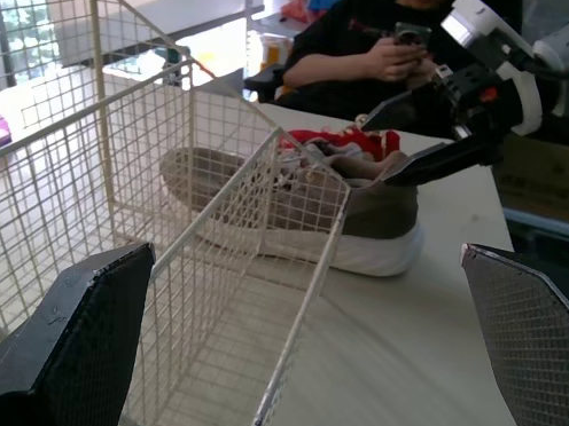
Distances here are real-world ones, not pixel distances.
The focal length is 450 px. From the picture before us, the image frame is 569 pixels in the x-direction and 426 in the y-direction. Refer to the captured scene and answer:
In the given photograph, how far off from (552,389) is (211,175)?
35.6 cm

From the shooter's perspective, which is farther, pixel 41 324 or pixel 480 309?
pixel 480 309

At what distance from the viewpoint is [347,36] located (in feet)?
3.861

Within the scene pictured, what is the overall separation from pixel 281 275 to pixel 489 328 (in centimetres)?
32.2

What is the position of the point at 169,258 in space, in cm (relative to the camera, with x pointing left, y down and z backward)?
(5.0, 2.0, -19.6)

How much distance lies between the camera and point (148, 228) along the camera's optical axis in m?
0.426

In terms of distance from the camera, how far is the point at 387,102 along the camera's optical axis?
38.4cm

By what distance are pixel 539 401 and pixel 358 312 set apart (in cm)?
32.5

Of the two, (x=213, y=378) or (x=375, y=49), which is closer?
(x=213, y=378)

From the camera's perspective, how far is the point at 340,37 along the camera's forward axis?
1.192m

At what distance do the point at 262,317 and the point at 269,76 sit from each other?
38.24 inches

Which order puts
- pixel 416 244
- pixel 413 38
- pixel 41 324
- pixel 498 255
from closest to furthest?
pixel 41 324 < pixel 498 255 < pixel 416 244 < pixel 413 38

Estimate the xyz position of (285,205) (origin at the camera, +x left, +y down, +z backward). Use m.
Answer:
(0.000, -0.007, -0.388)

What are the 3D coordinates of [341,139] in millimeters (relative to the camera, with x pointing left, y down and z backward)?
(-71, -93, -570)

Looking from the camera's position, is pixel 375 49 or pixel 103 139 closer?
pixel 103 139

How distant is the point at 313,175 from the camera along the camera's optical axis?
0.368m

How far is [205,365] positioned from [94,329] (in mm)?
272

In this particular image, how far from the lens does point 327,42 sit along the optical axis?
1205 mm

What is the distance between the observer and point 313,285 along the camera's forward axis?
25.5 centimetres

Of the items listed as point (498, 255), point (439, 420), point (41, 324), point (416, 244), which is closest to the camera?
point (41, 324)

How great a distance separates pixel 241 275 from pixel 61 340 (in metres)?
0.348

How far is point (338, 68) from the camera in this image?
1.082 metres

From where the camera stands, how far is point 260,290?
0.397m
